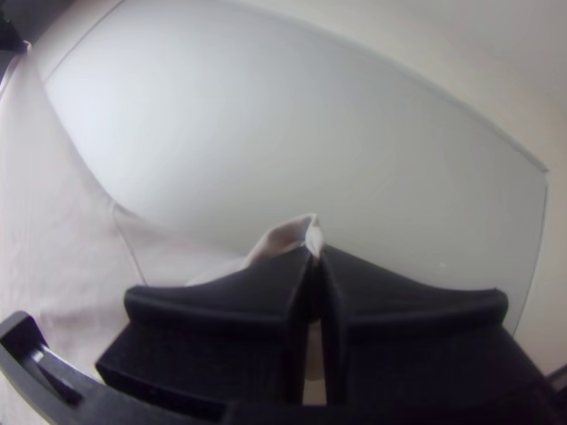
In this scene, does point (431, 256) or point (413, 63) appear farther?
point (413, 63)

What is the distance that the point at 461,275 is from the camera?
1.769ft

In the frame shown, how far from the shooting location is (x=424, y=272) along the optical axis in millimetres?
547

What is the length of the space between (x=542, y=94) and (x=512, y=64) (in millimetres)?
203

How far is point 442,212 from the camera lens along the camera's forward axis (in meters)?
0.570

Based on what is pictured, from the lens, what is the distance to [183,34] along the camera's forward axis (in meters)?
0.689

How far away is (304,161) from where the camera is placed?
59.6cm

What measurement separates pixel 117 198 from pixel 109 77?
1.429ft

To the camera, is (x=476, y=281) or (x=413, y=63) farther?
(x=413, y=63)

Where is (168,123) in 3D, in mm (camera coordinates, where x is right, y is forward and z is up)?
(-302, 623, 218)

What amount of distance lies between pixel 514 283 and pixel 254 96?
34.43 inches

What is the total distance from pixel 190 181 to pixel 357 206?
14.78 inches

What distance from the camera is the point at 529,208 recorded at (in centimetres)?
55.9

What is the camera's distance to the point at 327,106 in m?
0.622

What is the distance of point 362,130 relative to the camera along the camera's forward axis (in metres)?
0.609

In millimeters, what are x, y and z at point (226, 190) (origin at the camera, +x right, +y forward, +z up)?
(-125, 583, 45)

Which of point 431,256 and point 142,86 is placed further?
point 142,86

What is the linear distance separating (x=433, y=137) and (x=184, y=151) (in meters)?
0.628

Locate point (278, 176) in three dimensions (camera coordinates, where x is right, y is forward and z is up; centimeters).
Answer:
(-1.2, 59.0, 7.8)

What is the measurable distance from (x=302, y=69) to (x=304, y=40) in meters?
0.118

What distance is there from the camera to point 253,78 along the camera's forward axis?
0.643m
